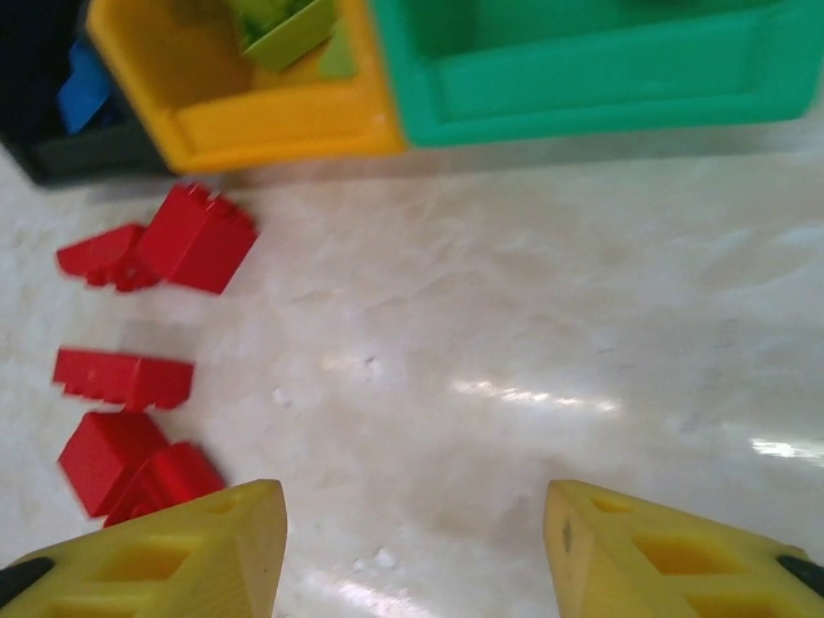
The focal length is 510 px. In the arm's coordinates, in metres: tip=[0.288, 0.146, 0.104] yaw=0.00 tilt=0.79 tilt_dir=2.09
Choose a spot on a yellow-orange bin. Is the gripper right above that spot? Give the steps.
Yellow-orange bin: pixel (277, 122)
Where the gripper would land: (535, 467)
Offset right in the picture ≈ -0.082 m
Offset up in the picture ≈ 0.132 m
Picture right, in the arm's axes = (cos(yaw), sin(yaw)) = (cos(0.00), sin(0.00)) = (1.000, 0.000)
Picture up, in the arm's axes = (-sin(yaw), cos(yaw)) = (0.000, 1.000)
Move = offset right × picture right + offset up × picture up = -0.082 × (1.000, 0.000) + 0.132 × (0.000, 1.000) = (-0.082, 0.132) m
Target = tip + move = (0.288, 0.146) + (-0.082, 0.132) = (0.206, 0.278) m
Distance to move = √((-0.082)² + 0.132²) = 0.155 m
Lined up (within 0.02 m)? 0.155 ≥ 0.02, so no
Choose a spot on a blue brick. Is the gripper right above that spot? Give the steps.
Blue brick: pixel (84, 88)
Where the gripper would land: (535, 467)
Offset right in the picture ≈ -0.214 m
Offset up in the picture ≈ 0.191 m
Picture right, in the arm's axes = (cos(yaw), sin(yaw)) = (cos(0.00), sin(0.00)) = (1.000, 0.000)
Picture up, in the arm's axes = (-sin(yaw), cos(yaw)) = (0.000, 1.000)
Move = offset right × picture right + offset up × picture up = -0.214 × (1.000, 0.000) + 0.191 × (0.000, 1.000) = (-0.214, 0.191) m
Target = tip + move = (0.288, 0.146) + (-0.214, 0.191) = (0.074, 0.337) m
Distance to move = √((-0.214)² + 0.191²) = 0.287 m
Lined up (within 0.02 m)? 0.287 ≥ 0.02, so no
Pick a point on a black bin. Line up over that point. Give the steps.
Black bin: pixel (77, 155)
Where the gripper would land: (535, 467)
Offset right in the picture ≈ -0.212 m
Offset up in the picture ≈ 0.151 m
Picture right, in the arm's axes = (cos(yaw), sin(yaw)) = (cos(0.00), sin(0.00)) = (1.000, 0.000)
Picture up, in the arm's axes = (-sin(yaw), cos(yaw)) = (0.000, 1.000)
Move = offset right × picture right + offset up × picture up = -0.212 × (1.000, 0.000) + 0.151 × (0.000, 1.000) = (-0.212, 0.151) m
Target = tip + move = (0.288, 0.146) + (-0.212, 0.151) = (0.076, 0.297) m
Distance to move = √((-0.212)² + 0.151²) = 0.260 m
Lined up to begin with (within 0.02 m)? 0.260 ≥ 0.02, so no
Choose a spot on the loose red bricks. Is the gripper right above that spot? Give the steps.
Loose red bricks: pixel (195, 237)
Where the gripper would land: (535, 467)
Offset right in the picture ≈ -0.136 m
Offset up in the picture ≈ 0.097 m
Picture right, in the arm's axes = (cos(yaw), sin(yaw)) = (cos(0.00), sin(0.00)) = (1.000, 0.000)
Picture up, in the arm's axes = (-sin(yaw), cos(yaw)) = (0.000, 1.000)
Move = offset right × picture right + offset up × picture up = -0.136 × (1.000, 0.000) + 0.097 × (0.000, 1.000) = (-0.136, 0.097) m
Target = tip + move = (0.288, 0.146) + (-0.136, 0.097) = (0.152, 0.243) m
Distance to move = √((-0.136)² + 0.097²) = 0.167 m
Lined up (within 0.02 m)? 0.167 ≥ 0.02, so no
